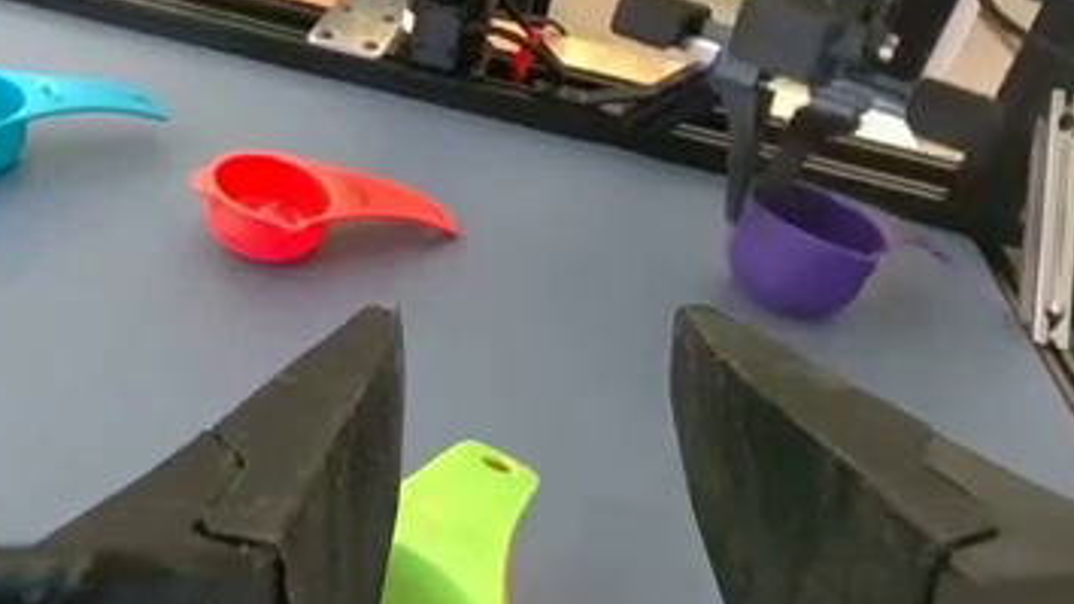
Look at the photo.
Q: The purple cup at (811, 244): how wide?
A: 2.5 in
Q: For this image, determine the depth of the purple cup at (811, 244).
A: 18.4 in
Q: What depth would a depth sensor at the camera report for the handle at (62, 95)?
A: 19.0 in
